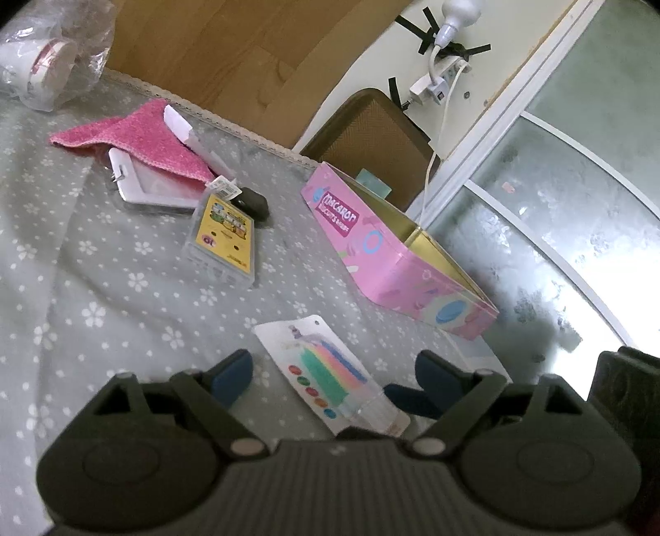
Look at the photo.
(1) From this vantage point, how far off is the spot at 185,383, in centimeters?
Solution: 8.3 centimeters
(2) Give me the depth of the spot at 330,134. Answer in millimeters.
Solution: 525 millimeters
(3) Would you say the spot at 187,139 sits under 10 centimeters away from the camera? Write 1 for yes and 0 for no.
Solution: 0
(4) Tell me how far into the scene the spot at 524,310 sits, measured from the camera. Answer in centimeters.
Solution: 57.9 centimeters
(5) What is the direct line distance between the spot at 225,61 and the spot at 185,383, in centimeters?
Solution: 46.6 centimeters
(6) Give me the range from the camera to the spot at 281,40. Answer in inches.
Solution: 14.2 inches
